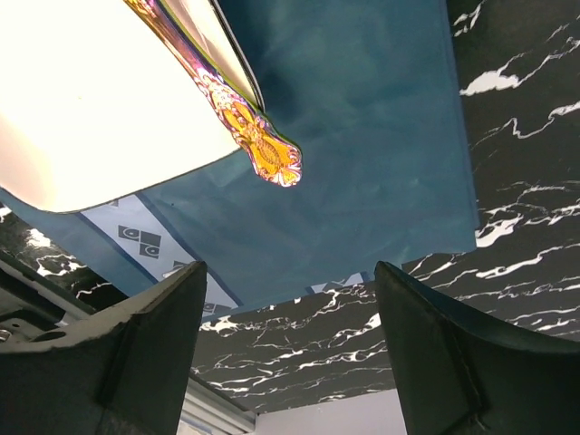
Which is nearest the camera out of the point at [551, 273] and the point at [338, 157]?
The point at [338, 157]
hey which is further back, the point at [332, 352] or the point at [31, 246]
The point at [332, 352]
So how far away from us is the point at [557, 45] in this picture, in cm?
17.8 cm
